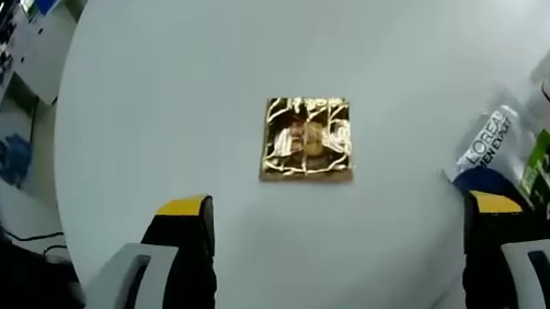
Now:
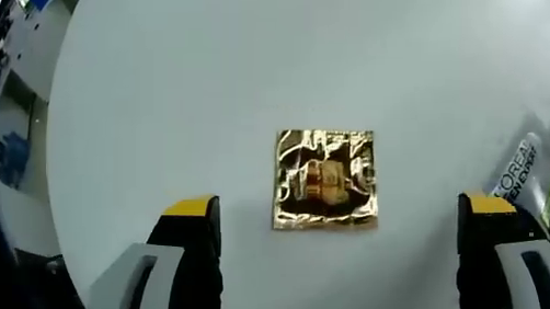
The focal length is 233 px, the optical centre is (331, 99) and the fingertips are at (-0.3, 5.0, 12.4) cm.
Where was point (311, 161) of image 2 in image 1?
[295, 123]
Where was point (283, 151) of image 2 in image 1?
[272, 114]
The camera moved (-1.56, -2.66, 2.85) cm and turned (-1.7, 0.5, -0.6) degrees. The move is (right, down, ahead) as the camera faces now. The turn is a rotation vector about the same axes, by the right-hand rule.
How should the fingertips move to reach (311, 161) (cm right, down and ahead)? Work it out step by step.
Match in image 1: (295, 123)
Lens distortion: small
Without the rotation = (295, 123) rotated by (1.7, -0.5, 0.6) degrees = (293, 116)
Disparity in y = 116 - 161 = -45 px
Pixels from centre = 116 - 99 = 17 px
Depth = (focal length × move down - pixels from centre × move ahead) / disparity = (233 × (-2.66) - 17 × 2.85) / (-45) = (-619.78 - 48.45) / (-45) = -668.23 / (-45) = 14.8 cm
Right of the camera ≈ -1.4 cm
Down from the camera ≈ 4.1 cm
Offset = (right, down, depth) - fingertips = (-1.4, 4.1, 14.8) - (-0.3, 5.0, 12.4) = (-1.1, -0.9, 2.4) cm
Between the fingers? no
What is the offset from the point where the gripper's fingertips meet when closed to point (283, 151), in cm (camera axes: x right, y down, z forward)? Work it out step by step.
Match in image 1: (272, 114)
Lens distortion: small
Without the rotation = (272, 114) rotated by (1.7, -0.5, 0.6) degrees = (270, 106)
Disparity in y = 106 - 151 = -45 px
Pixels from centre = 106 - 99 = 7 px
Depth = (focal length × move down - pixels from centre × move ahead) / disparity = (233 × (-2.66) - 7 × 2.85) / (-45) = (-619.78 - 19.95) / (-45) = -639.73 / (-45) = 14.2 cm
Right of the camera ≈ -3.1 cm
Down from the camera ≈ 3.3 cm
Offset = (right, down, depth) - fingertips = (-3.1, 3.3, 14.2) - (-0.3, 5.0, 12.4) = (-2.8, -1.7, 1.8) cm
Between the fingers? no
